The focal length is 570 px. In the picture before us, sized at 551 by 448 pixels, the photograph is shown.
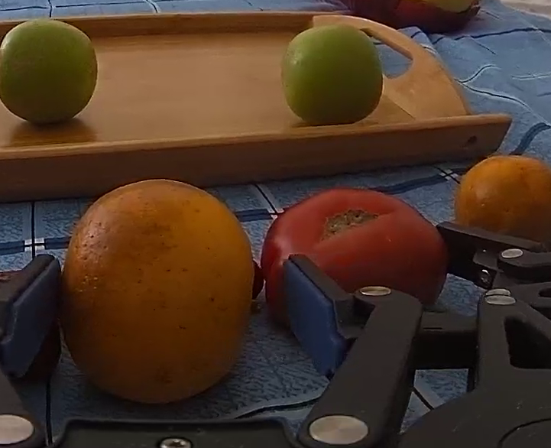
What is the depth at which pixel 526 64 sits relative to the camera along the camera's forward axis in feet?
1.657

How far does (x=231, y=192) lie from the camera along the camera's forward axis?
274mm

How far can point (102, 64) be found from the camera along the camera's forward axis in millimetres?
391

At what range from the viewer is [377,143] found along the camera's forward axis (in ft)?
0.968

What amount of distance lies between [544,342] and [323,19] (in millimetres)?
446

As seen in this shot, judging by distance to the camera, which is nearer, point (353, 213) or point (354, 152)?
point (353, 213)

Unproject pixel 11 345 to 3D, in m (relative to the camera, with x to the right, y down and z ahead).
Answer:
(-0.047, 0.024, 0.096)

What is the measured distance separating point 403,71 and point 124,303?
0.338m

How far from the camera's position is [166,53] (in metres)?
0.419

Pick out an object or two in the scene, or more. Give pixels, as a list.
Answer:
- wooden tray (162, 171)

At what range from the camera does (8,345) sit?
9.5 cm

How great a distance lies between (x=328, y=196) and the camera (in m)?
0.209

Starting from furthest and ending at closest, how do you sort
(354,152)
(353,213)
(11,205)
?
(354,152), (11,205), (353,213)

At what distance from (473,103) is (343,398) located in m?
0.367

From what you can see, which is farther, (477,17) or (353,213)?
(477,17)

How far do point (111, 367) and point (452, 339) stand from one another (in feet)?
0.277

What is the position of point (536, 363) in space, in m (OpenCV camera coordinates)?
(0.046, 0.025, 0.090)

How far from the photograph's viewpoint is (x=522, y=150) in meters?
0.336
